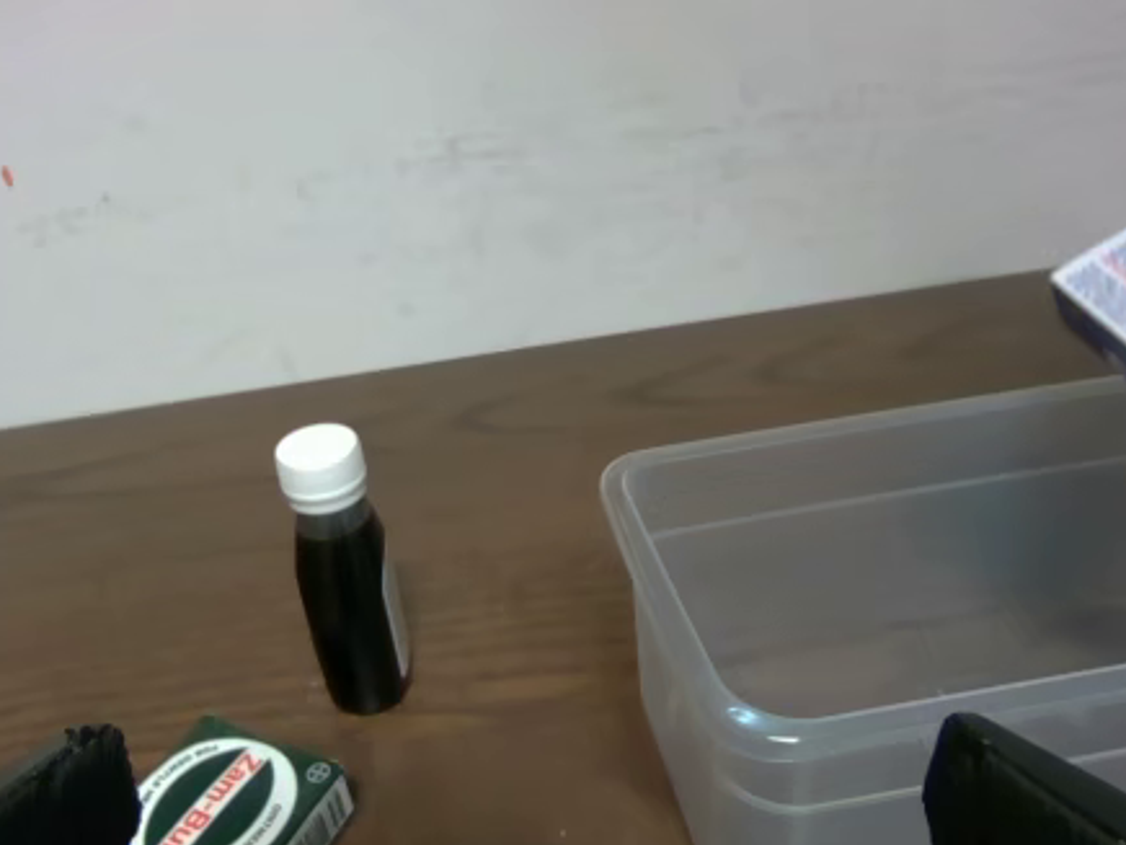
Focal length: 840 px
To put the green Zam-Buk box at [249, 804] at the image centre by turning the camera, should the camera turn right or left?
left

Suppose someone pokes the green Zam-Buk box at [249, 804] so it slides left in the picture; does it go toward the centre or away from the centre of the frame?
away from the centre

